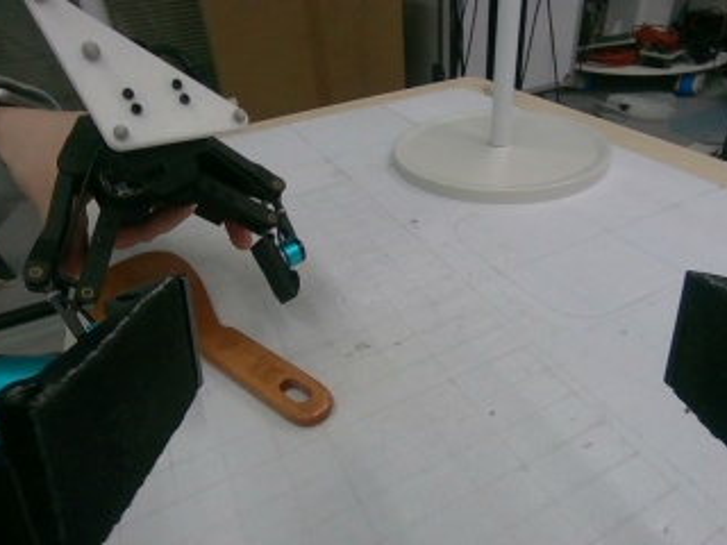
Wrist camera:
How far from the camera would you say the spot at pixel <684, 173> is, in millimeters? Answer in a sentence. The range from the camera to the spot at pixel <684, 173> is 424 millimeters.
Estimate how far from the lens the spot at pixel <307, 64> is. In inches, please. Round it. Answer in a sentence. From where the picture was taken, the spot at pixel <307, 64> is about 80 inches away.
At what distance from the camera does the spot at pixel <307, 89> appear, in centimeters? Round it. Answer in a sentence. The z-distance from the camera to the spot at pixel <307, 89> is 209 centimeters.
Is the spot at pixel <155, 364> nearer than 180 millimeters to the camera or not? yep
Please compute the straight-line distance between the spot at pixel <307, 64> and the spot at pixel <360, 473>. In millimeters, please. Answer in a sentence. Measured point to point, the spot at pixel <307, 64> and the spot at pixel <360, 473> are 2054 millimeters apart.
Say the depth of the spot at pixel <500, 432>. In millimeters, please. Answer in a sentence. The range from the camera to the spot at pixel <500, 432> is 230 millimeters.
